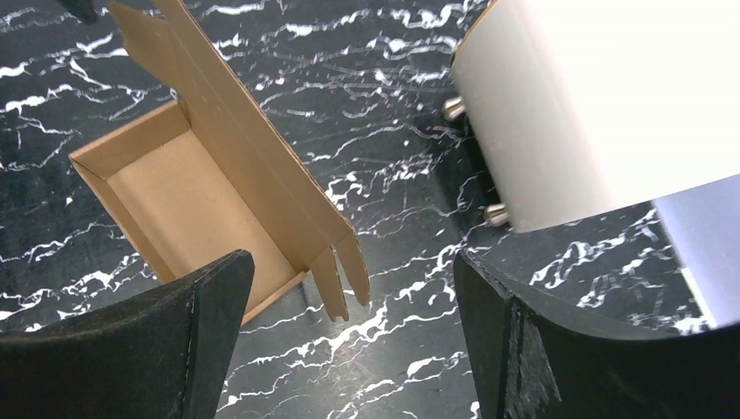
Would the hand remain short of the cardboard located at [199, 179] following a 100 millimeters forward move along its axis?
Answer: Yep
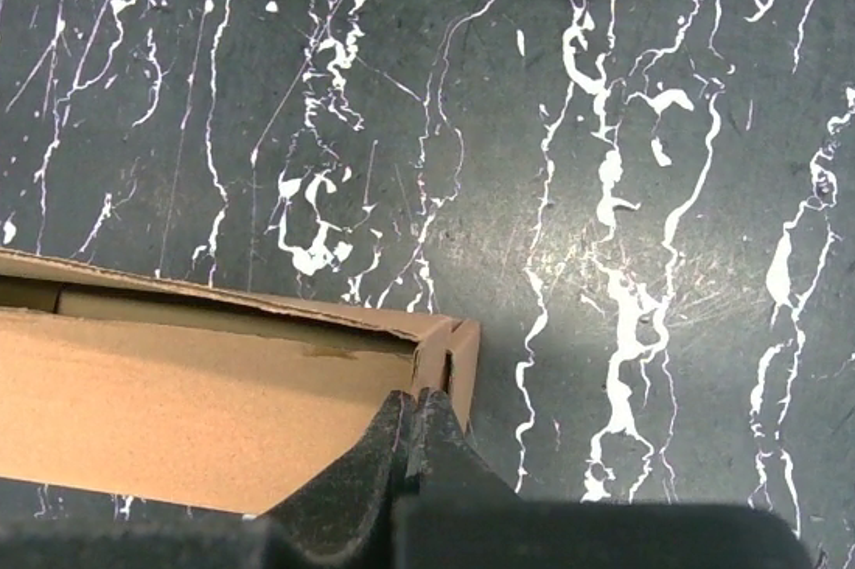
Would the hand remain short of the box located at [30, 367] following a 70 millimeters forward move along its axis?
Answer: Nope
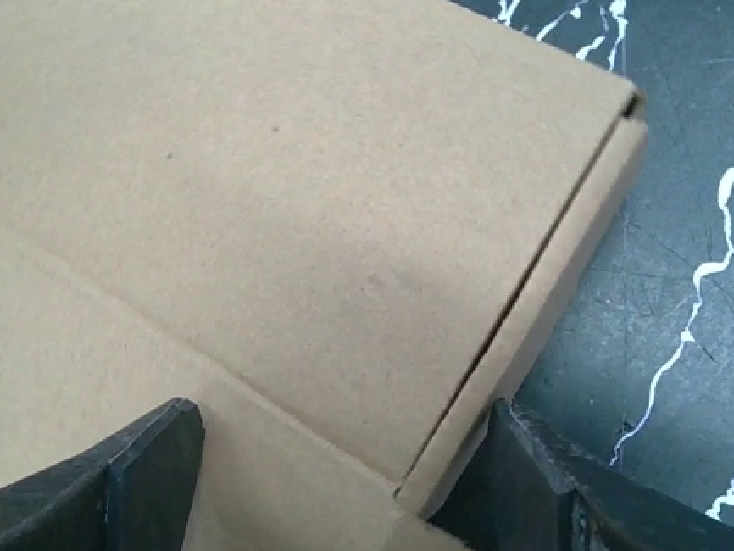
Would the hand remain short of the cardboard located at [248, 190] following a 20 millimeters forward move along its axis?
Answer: Yep
